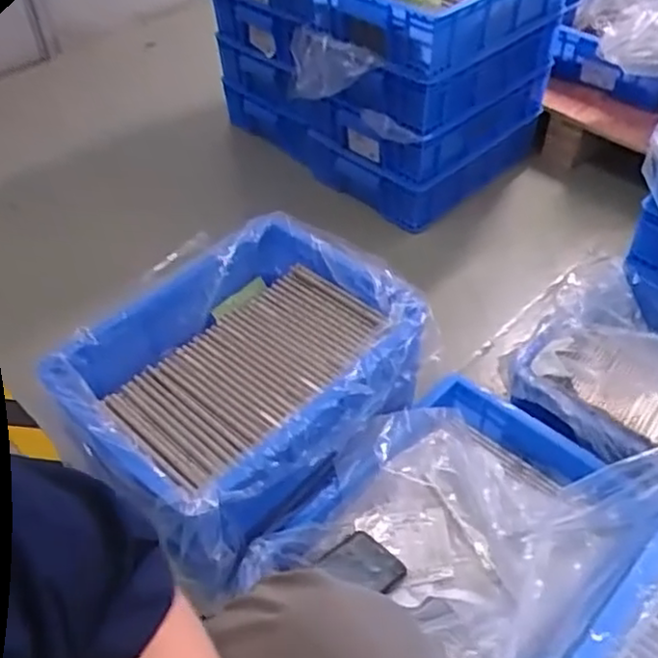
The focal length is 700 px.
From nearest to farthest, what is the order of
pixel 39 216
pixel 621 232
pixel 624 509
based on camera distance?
1. pixel 624 509
2. pixel 621 232
3. pixel 39 216

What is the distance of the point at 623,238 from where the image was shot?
1.353 metres

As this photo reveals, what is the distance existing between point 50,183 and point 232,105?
0.431 meters

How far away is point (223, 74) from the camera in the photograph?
4.939 feet

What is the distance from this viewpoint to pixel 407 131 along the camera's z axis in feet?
3.854

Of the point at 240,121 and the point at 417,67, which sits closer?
the point at 417,67

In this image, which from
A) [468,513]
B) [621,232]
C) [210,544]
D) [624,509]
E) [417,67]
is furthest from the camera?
[621,232]

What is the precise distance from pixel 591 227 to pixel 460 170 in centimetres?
28.7

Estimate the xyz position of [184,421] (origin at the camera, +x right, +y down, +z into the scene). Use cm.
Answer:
(-17.1, 11.0, 82.8)

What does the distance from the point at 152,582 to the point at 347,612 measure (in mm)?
141

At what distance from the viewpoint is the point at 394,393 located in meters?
0.933

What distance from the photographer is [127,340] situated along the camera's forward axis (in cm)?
91.0

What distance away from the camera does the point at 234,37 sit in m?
1.390

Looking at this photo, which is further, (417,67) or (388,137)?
(388,137)

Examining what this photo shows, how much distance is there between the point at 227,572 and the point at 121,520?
0.407 meters

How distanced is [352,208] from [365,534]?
30.58 inches

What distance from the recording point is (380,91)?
115.9cm

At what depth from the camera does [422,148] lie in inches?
47.22

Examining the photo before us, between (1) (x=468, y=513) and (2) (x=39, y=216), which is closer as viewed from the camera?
(1) (x=468, y=513)

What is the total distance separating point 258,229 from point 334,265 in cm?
12.9

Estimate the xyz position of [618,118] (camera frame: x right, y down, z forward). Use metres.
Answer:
(0.599, -0.434, 1.435)

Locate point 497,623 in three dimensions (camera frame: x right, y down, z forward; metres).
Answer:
(0.169, 0.296, 0.700)

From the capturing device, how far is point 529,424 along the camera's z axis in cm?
92.2
